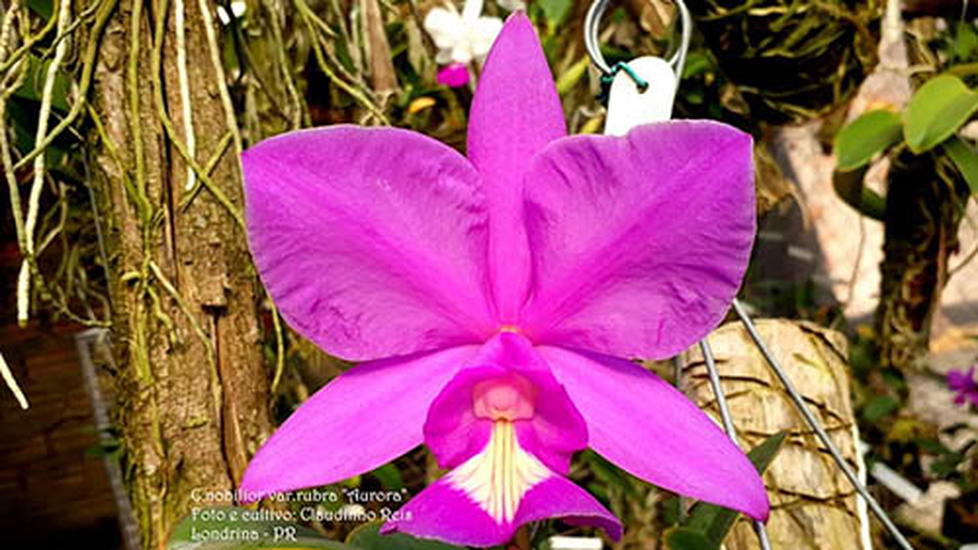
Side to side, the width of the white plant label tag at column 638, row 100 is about 1.4 cm.
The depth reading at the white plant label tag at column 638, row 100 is 24.5 cm.
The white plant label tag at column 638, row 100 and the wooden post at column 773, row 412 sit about 14.5 cm from each other.
